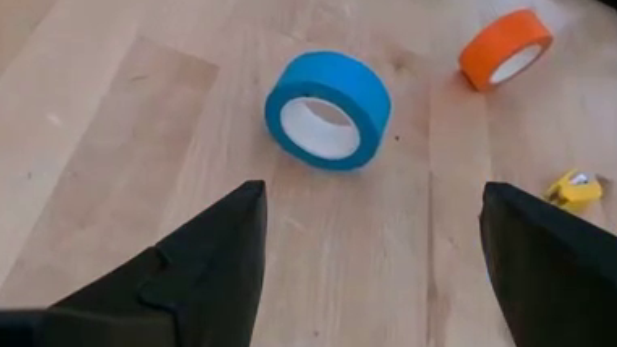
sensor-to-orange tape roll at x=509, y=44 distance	13.7 inches.
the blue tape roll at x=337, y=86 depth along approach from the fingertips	5.5 inches.
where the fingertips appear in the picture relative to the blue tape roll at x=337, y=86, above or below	Below.
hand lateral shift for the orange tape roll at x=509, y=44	Right: 4.5 inches.
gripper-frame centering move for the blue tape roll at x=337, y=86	Left: 0.1 inches and down: 0.8 inches.
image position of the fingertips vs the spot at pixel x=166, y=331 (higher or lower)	Higher.
